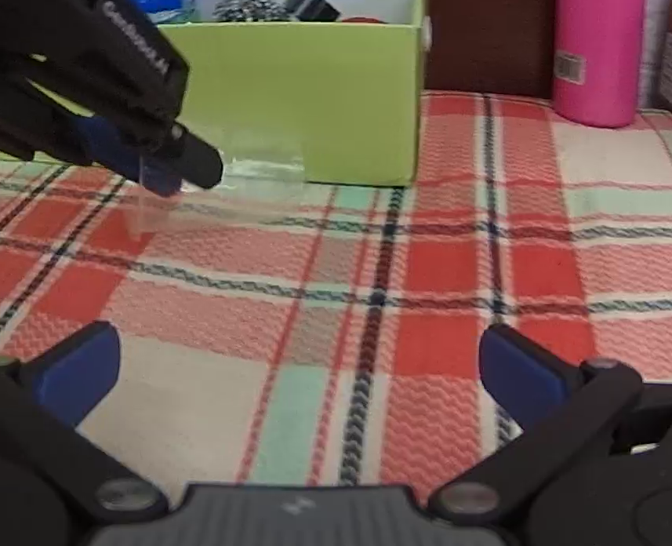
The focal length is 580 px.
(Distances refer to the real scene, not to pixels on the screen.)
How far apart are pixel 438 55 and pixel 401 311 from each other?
0.253m

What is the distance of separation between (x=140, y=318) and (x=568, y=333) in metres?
0.175

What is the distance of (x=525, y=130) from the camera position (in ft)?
1.139

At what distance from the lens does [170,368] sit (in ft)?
0.696

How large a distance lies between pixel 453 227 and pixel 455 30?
19.8 centimetres

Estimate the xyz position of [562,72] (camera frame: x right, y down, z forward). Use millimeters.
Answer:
(156, -131, 358)

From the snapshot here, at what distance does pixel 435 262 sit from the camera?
262mm

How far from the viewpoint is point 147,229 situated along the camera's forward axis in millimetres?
280

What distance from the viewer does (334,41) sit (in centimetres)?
25.4

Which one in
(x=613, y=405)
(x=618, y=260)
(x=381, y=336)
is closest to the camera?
(x=613, y=405)

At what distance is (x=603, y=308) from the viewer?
9.13 inches

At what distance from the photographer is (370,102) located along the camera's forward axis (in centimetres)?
27.3

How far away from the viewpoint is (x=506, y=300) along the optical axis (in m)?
0.243

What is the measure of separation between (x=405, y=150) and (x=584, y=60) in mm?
158

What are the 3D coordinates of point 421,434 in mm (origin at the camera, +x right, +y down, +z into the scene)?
(29, 55, 190)

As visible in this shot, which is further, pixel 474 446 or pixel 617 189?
pixel 617 189

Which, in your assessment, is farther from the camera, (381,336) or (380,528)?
(381,336)

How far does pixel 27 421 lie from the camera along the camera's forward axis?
70 millimetres

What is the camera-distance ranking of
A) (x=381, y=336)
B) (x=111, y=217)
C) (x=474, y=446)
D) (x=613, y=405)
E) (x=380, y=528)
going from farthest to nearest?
(x=111, y=217) → (x=381, y=336) → (x=474, y=446) → (x=613, y=405) → (x=380, y=528)

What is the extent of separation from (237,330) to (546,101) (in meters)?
0.295

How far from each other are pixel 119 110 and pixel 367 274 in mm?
131

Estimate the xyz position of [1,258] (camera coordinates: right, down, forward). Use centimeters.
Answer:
(-16.6, -0.3, 25.9)

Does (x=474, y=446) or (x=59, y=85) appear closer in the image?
(x=59, y=85)
